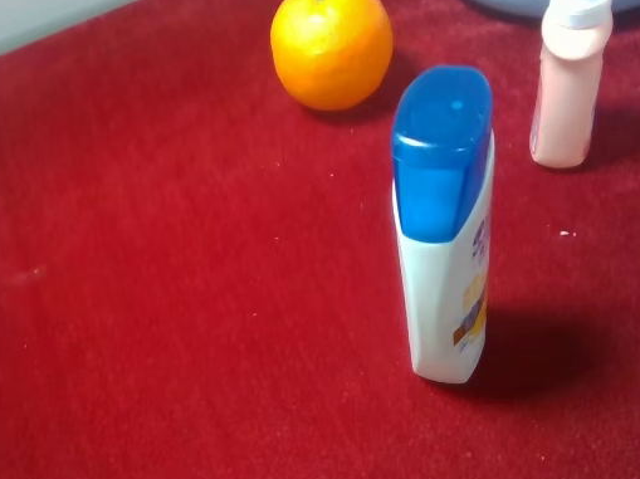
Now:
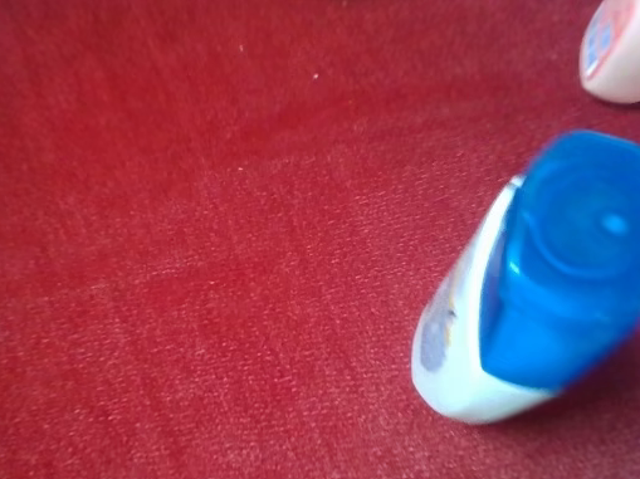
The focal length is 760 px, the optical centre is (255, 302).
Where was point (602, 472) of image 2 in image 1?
[580, 431]
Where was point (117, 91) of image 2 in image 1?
[189, 200]
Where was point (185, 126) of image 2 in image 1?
[236, 216]
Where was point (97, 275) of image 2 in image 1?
[169, 318]
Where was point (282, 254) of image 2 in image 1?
[307, 292]
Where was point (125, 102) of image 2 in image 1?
[194, 206]
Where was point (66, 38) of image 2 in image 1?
[155, 172]
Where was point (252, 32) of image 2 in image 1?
[285, 155]
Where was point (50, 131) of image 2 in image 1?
[141, 229]
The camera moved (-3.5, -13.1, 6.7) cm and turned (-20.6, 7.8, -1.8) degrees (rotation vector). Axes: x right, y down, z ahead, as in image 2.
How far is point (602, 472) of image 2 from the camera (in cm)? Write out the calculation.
Match in image 1: (580, 431)
Lens distortion: small
Corrected for the turn = (580, 431) rotated by (20.6, -7.8, 1.8) degrees = (464, 163)
Shift in y = 163 - 472 = -309 px
Pixels from centre = 163 - 302 = -139 px
Depth = (focal length * move down - pixels from centre * move ahead) / shift = (760 * (-13.1) - (-139) * 6.7) / (-309) = (-9956 - (-931.3)) / (-309) = -9024.7 / (-309) = 29.2 cm
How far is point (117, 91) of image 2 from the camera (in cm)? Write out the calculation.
Match in image 1: (189, 200)
Lens distortion: small
Corrected for the turn = (189, 200) rotated by (20.6, -7.8, 1.8) degrees = (75, -117)
Shift in y = -117 - 91 = -208 px
Pixels from centre = -117 - 302 = -419 px
Depth = (focal length * move down - pixels from centre * move ahead) / shift = (760 * (-13.1) - (-419) * 6.7) / (-208) = (-9956 - (-2807.3)) / (-208) = -7148.7 / (-208) = 34.4 cm
